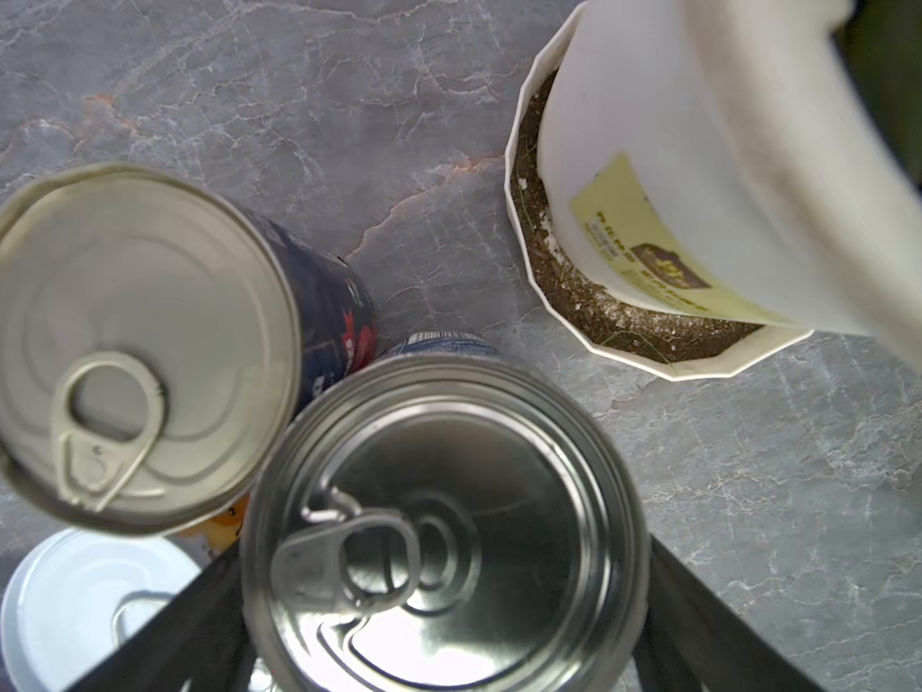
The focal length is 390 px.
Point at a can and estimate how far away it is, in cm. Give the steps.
Position in the image: (150, 325)
Endpoints: (4, 476), (253, 211)
Apparent span = sqrt((253 - 4)^2 + (476 - 211)^2) = 364 px
Physical span: about 7.5 cm
Depth = focal length * physical span / apparent span = 390 * 7.5 / 364 = 8.0 cm
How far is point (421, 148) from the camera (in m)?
0.181
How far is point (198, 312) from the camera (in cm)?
8.1
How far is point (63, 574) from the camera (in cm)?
13.0
